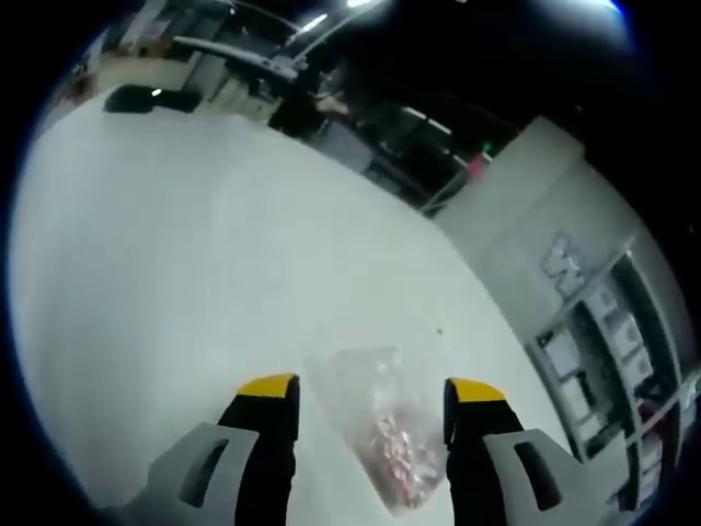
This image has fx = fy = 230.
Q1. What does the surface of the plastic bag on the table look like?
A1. Clear, shiny and crinkled

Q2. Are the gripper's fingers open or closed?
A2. Open

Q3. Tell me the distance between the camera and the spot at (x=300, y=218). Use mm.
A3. 257

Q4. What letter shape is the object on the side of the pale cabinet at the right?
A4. Like a letter W or M

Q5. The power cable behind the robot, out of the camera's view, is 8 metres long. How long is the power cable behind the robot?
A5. The power cable behind the robot is 8 metres long.

